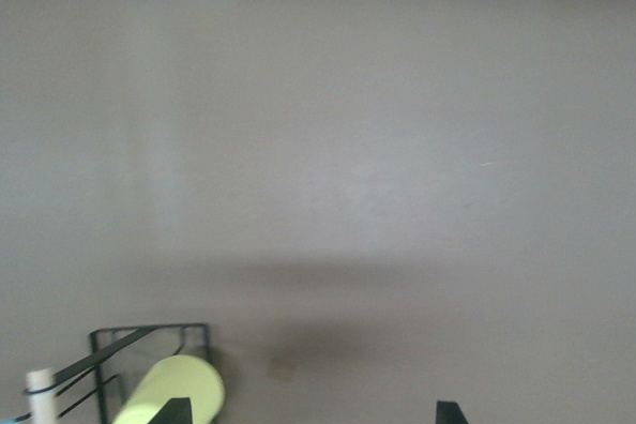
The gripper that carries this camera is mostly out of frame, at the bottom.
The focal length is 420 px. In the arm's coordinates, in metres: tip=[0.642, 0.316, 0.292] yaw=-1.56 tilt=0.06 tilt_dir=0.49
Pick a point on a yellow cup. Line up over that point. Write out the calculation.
Yellow cup: at (179, 375)
Spot straight below the gripper: (340, 296)
Offset right in the image ~ -0.134 m
Offset up in the image ~ -0.049 m
Image right, in the arm's axes = (cos(yaw), sin(yaw)) = (cos(-1.56), sin(-1.56)) = (0.011, -1.000)
Image up, in the arm's axes = (-sin(yaw), cos(yaw)) = (1.000, 0.011)
Move = offset right * image right + offset up * image up = -0.134 * (0.011, -1.000) + (-0.049) * (1.000, 0.011) = (-0.050, 0.133) m
Target = tip + move = (0.642, 0.316) + (-0.050, 0.133) = (0.592, 0.449) m
Length of the move = sqrt((-0.050)**2 + 0.133**2) = 0.142 m
Lined up before moving (within 0.02 m)? 0.142 >= 0.02, so no
